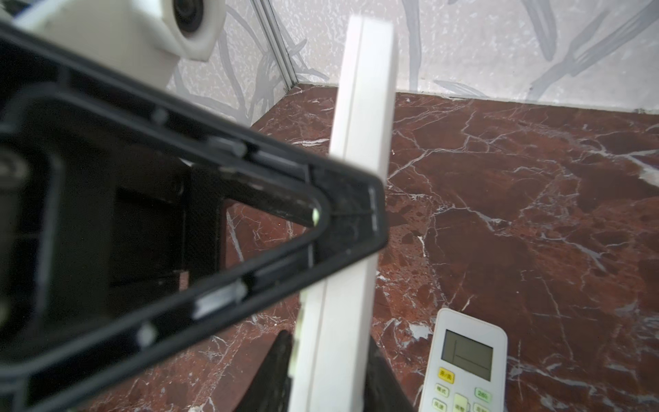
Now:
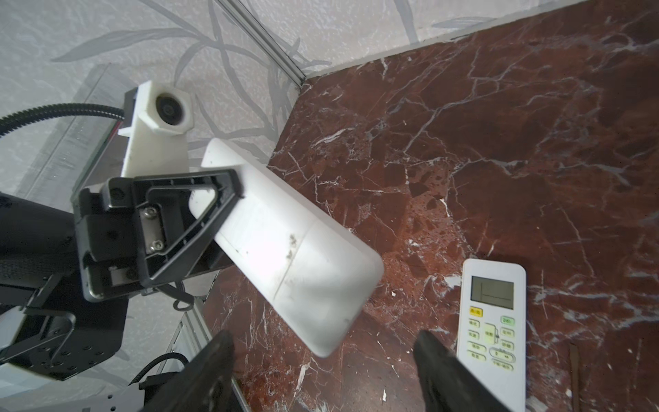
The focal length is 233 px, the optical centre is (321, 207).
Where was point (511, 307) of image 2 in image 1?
[488, 378]
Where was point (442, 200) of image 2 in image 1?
[420, 237]
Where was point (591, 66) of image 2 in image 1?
[570, 157]
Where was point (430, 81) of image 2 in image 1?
[425, 124]
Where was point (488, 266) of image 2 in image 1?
[466, 322]
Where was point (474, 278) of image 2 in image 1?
[448, 333]
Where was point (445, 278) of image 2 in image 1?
[410, 326]
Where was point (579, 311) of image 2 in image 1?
[557, 398]
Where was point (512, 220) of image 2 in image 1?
[491, 277]
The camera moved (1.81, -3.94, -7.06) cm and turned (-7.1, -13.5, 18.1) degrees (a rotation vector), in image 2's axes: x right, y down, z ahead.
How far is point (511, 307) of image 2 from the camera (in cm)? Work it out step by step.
In image 1: (488, 378)
Lens distortion: small, but non-square pixels can throw off triangulation
Depth by eye ≈ 22.9 cm
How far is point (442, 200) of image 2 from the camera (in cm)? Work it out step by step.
In image 1: (420, 237)
Lens distortion: small
Without the rotation = (420, 237) rotated by (7.1, 13.5, -18.1) degrees = (493, 164)
Disparity in x = 493 - 442 = 51 px
Pixels from centre = 493 - 321 = 172 px
Depth = (focal length × move right - pixels from centre × move ahead) / disparity = (233 × 1.81 - 172 × (-7.06)) / 51 = (421.73 - (-1214.32)) / 51 = 1636.05 / 51 = 32.1 cm
